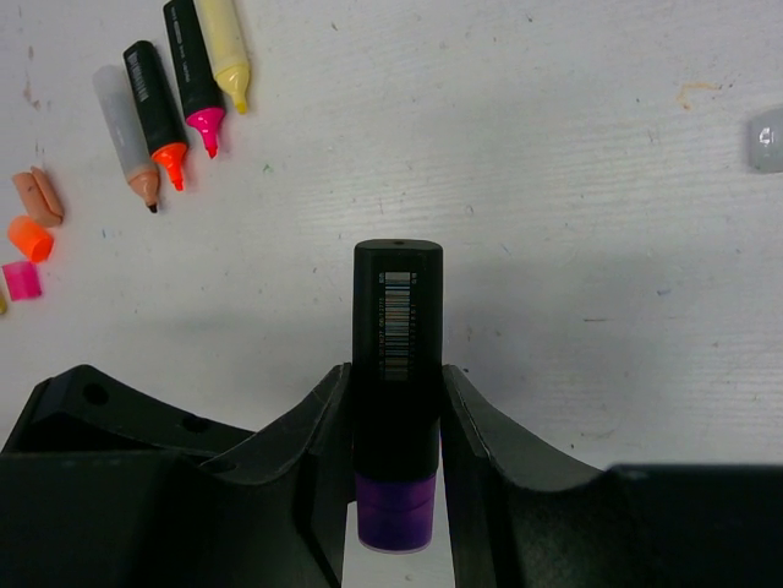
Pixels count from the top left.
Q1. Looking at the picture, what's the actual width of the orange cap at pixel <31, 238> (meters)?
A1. approx. 0.024 m

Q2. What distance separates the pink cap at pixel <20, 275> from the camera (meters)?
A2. approx. 0.388 m

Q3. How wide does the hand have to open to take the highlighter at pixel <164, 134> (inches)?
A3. approx. 0.9 in

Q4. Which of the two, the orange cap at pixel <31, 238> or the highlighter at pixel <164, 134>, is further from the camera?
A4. the orange cap

